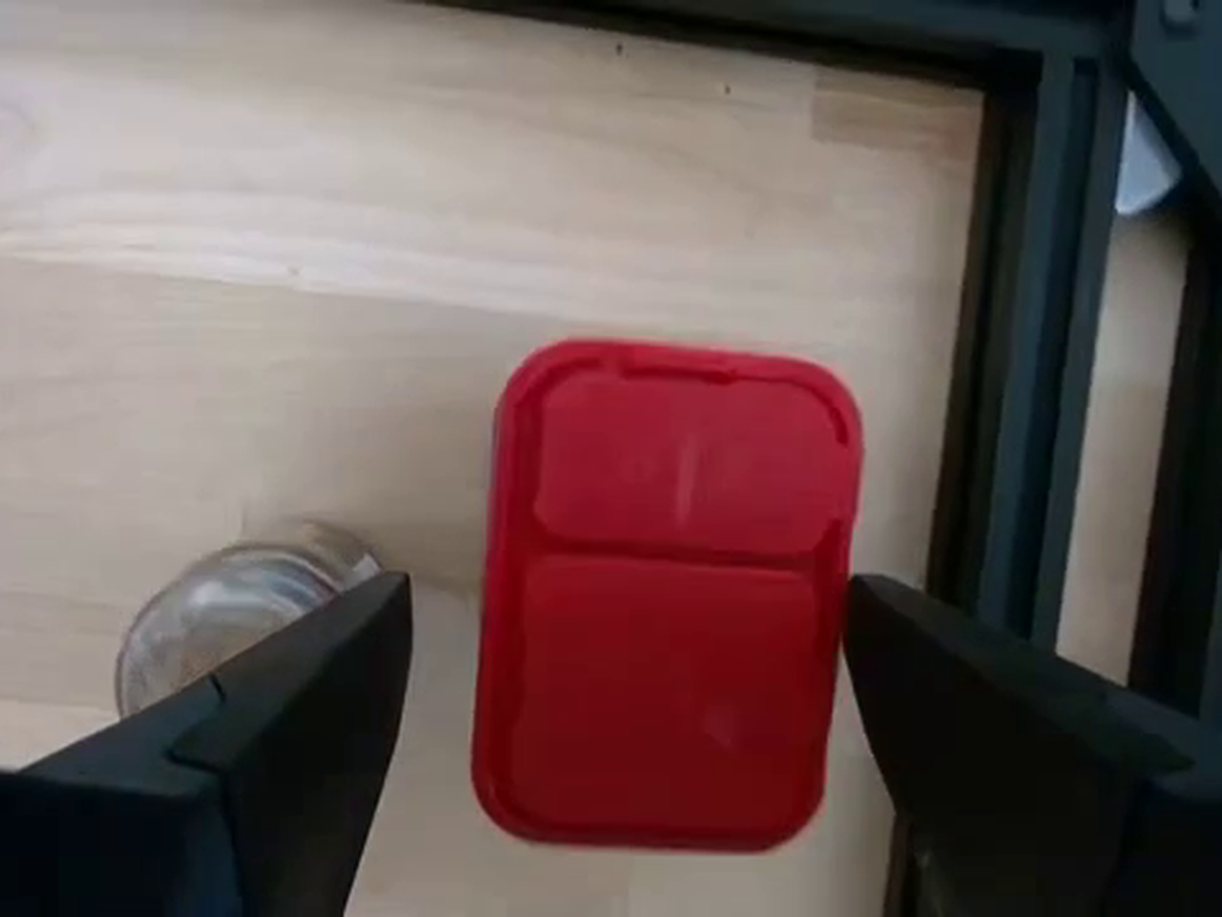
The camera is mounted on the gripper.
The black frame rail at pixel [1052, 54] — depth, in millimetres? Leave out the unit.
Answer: 168
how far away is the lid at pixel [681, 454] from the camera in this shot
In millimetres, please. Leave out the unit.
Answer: 105
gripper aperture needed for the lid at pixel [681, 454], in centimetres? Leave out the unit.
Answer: 4.6
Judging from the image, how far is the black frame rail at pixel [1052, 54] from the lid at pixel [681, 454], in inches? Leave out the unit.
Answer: 5.3
